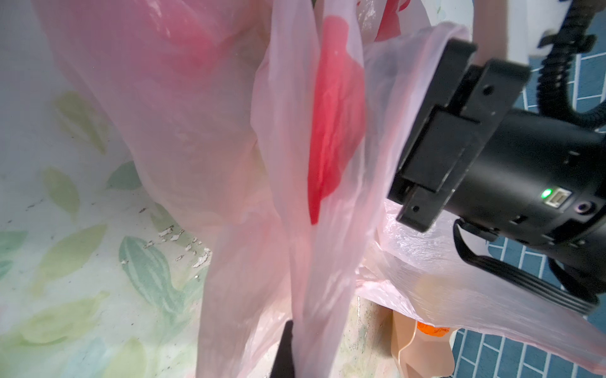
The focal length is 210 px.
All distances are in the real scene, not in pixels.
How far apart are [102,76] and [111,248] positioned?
0.097 meters

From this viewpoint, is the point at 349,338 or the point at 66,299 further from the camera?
the point at 349,338

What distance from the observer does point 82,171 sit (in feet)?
0.404

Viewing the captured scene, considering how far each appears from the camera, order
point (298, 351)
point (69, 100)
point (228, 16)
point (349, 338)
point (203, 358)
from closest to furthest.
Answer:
point (298, 351)
point (69, 100)
point (228, 16)
point (203, 358)
point (349, 338)

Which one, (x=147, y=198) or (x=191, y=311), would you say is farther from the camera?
(x=191, y=311)

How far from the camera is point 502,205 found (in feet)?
0.292

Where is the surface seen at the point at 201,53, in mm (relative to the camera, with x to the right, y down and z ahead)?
(-66, -101, 150)

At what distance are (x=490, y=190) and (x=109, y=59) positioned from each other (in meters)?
0.207

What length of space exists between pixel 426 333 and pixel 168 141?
1.595 ft

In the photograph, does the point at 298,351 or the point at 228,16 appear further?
the point at 228,16

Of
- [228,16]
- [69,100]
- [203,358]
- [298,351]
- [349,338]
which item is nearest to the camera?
[298,351]

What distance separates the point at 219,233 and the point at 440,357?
474 millimetres

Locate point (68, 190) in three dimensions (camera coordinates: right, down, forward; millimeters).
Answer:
(-128, -9, 121)

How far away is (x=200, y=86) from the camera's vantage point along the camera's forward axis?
0.153 meters

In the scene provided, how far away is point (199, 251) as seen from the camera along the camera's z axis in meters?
0.167

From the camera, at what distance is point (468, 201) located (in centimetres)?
9.5

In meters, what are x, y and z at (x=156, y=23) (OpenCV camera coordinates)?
(-0.087, -0.108, 0.134)

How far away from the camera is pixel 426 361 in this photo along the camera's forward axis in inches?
15.23

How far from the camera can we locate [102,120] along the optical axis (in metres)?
0.125

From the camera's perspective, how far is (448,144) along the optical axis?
0.277 ft

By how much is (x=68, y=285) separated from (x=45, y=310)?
0.051ft

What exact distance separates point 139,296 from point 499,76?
220 mm

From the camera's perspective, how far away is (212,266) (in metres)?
0.174
